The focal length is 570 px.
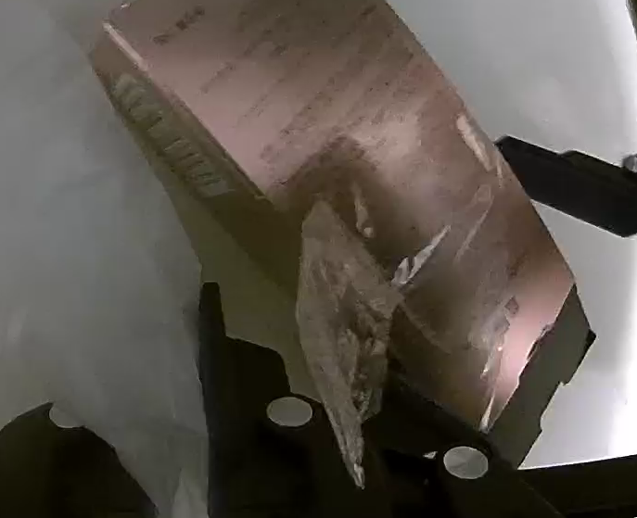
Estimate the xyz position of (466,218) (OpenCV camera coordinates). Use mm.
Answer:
(35, -8, 131)

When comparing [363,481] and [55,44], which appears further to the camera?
[55,44]

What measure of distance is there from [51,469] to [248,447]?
0.028 m

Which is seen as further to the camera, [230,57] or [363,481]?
[230,57]

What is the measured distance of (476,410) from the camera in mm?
139

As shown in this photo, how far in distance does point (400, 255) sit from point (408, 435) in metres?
0.041

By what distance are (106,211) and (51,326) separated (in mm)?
28

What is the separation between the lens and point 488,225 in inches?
5.31

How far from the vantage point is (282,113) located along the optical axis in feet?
0.346

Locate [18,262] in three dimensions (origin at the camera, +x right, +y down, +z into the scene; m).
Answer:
(-0.061, 0.002, 0.107)

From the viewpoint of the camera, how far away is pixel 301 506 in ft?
0.238

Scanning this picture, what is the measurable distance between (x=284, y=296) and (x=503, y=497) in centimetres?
8.0

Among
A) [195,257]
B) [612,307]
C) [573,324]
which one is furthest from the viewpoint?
[612,307]

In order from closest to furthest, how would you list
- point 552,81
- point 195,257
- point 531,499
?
point 531,499 < point 195,257 < point 552,81

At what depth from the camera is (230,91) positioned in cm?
10.0

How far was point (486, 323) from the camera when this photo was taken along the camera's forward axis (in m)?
0.137

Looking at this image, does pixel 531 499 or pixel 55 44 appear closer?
pixel 531 499

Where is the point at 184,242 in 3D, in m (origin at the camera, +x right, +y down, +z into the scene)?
(-0.030, -0.004, 0.125)

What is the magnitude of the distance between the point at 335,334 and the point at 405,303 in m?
0.019

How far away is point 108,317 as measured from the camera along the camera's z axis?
0.118 metres

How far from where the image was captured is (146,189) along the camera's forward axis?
0.388 ft

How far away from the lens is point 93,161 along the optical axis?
0.110 meters

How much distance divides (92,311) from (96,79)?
51mm
